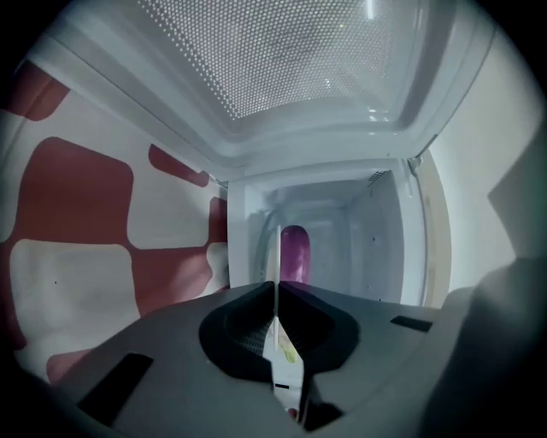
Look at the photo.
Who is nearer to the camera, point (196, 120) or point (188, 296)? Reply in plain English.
The nearer one is point (196, 120).
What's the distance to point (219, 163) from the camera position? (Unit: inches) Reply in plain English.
4.8 inches.
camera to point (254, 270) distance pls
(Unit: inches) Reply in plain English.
6.2 inches.
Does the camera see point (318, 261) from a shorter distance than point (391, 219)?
No
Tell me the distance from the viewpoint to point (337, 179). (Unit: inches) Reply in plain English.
Around 5.6 inches.
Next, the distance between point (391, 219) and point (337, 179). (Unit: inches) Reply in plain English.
Estimated: 3.2 inches.
